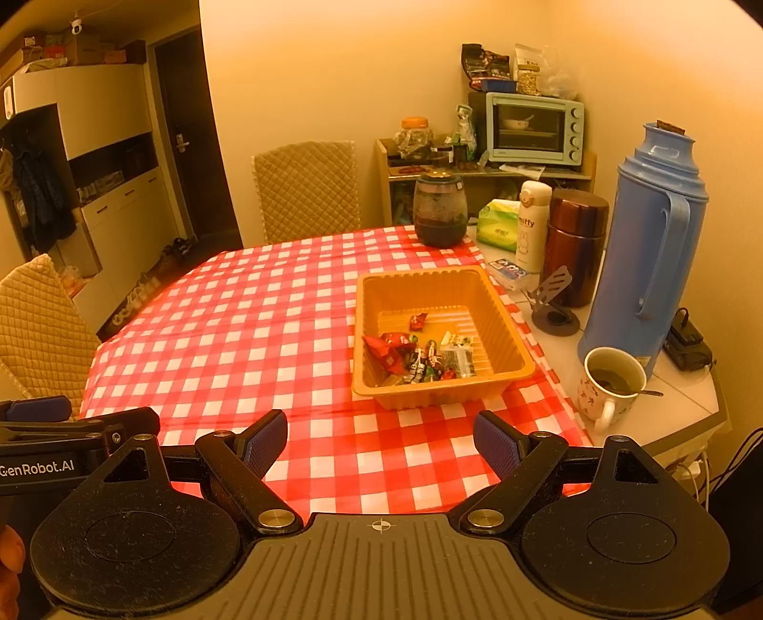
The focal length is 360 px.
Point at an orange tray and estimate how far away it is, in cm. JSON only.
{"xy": [459, 298], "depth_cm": 60.9}
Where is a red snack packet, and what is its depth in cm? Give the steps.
Pixel: (390, 360)
Endpoints: (371, 336), (403, 374)
Size in the image = sqrt((403 - 371)**2 + (374 - 336)**2) = 50 px
Real size ~ 6.5 cm
Depth = focal length * real size / size in the image = 360 * 6.5 / 50 = 46.8 cm
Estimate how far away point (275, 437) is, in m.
0.114
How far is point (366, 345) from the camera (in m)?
0.462
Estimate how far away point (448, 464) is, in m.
0.374
